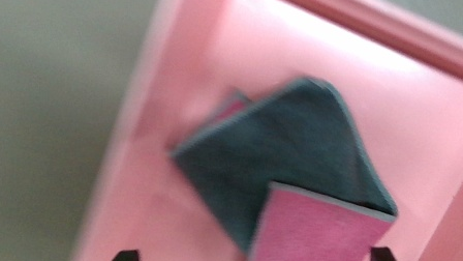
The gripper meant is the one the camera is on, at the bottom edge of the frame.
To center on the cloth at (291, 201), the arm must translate right.
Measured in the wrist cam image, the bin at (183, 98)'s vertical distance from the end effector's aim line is 0.051 m up.
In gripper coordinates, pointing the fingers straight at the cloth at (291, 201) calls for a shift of 0.018 m to the right and 0.025 m down.
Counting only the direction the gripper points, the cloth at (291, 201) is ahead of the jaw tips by 0.136 m.
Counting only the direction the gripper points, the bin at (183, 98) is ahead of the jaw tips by 0.148 m.
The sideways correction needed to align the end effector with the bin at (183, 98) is 0.064 m to the left.
